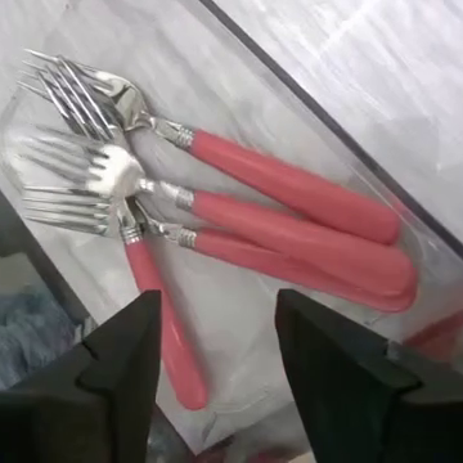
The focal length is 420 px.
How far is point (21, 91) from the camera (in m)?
0.256
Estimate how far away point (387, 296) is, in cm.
17.7
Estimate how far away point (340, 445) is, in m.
0.074
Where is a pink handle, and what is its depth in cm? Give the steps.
Position in the image: (346, 211)
Opposite edges: (191, 143), (397, 234)
Apparent span = √((397 − 191)² + (234 − 143)²) = 225 px
True span ≈ 10.3 cm
Distance from the camera = focal length × true span / apparent span = 420 × 10.3 / 225 = 19.2 cm
